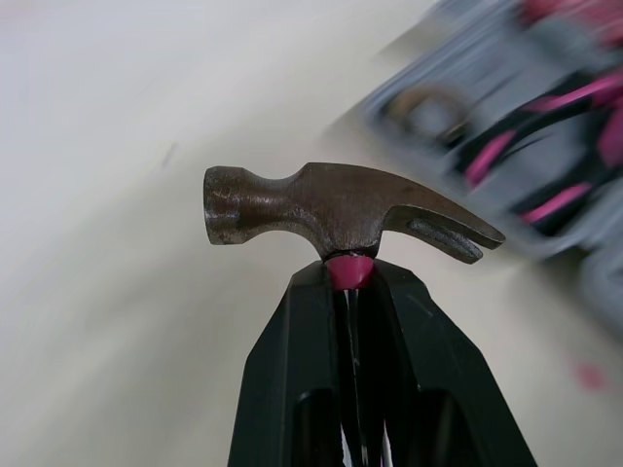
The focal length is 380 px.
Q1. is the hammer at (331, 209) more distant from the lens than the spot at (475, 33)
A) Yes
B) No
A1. B) No

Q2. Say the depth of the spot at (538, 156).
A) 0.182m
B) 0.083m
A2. A) 0.182m

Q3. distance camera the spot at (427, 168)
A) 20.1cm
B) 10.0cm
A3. A) 20.1cm

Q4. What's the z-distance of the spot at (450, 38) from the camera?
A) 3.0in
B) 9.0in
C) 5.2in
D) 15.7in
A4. B) 9.0in

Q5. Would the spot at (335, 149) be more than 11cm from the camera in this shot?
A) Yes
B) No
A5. A) Yes

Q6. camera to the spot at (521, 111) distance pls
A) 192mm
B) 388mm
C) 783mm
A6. A) 192mm

